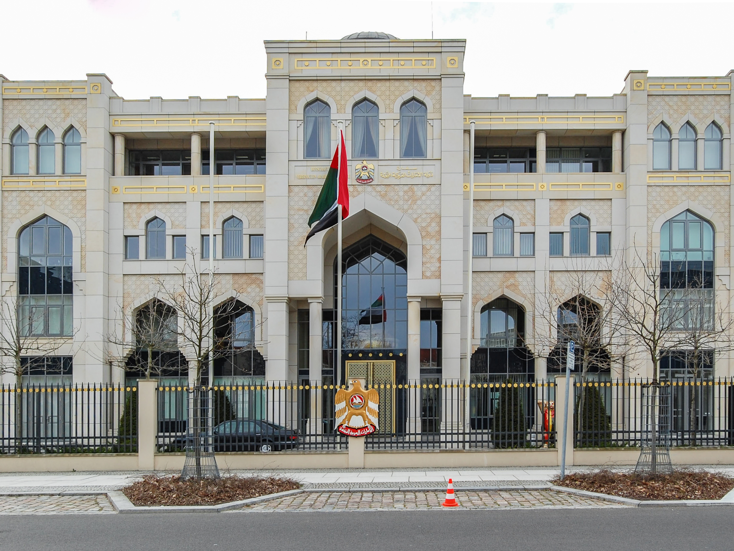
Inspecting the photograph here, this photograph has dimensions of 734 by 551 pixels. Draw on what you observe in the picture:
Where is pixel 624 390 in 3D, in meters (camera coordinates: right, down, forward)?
(8.14, 3.63, 22.71)

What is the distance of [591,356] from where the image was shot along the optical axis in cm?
2649

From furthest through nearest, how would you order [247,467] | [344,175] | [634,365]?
[634,365], [344,175], [247,467]

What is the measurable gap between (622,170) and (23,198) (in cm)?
2552

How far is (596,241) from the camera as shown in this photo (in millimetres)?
30339

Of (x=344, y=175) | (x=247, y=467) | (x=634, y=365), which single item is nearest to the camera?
(x=247, y=467)

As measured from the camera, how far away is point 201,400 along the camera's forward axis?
16.2 metres

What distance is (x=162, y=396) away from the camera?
1891 centimetres

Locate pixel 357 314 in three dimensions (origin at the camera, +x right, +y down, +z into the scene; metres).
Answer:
(-0.41, 1.68, 30.90)

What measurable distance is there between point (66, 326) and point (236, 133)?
429 inches

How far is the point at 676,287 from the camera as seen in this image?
29.8 m

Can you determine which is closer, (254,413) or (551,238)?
(254,413)

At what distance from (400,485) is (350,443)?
3012mm

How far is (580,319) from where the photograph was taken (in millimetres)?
25486

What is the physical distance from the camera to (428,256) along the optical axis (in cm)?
2834

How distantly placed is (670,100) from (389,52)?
11977 mm

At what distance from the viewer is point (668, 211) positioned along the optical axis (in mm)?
29820

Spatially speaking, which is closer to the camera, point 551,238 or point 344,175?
point 344,175

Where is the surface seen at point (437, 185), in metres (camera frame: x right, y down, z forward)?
(2.79, -3.59, 28.51)

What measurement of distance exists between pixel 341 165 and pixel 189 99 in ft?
35.9

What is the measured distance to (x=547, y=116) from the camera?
30659 mm

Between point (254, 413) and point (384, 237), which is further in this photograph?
point (384, 237)

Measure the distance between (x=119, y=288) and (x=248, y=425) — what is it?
14193 mm
